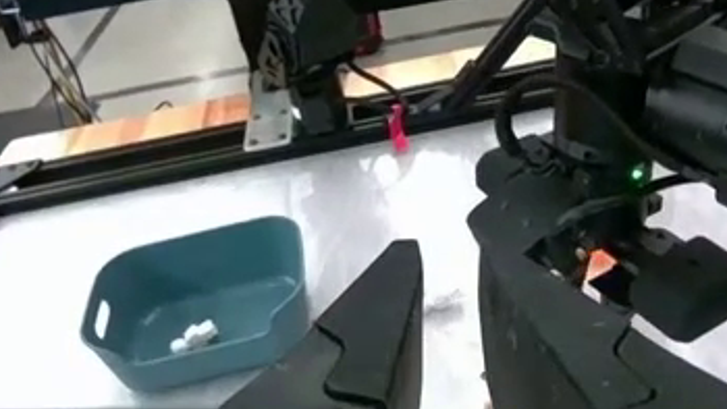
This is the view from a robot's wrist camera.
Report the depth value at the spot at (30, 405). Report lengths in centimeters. 49.7 cm
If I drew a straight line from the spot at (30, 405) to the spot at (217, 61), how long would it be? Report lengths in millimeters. 2719 mm
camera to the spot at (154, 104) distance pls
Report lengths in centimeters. 281.6 cm
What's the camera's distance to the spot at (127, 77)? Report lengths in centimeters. 308.5 cm
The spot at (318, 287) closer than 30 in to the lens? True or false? true
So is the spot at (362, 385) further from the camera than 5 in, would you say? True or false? false
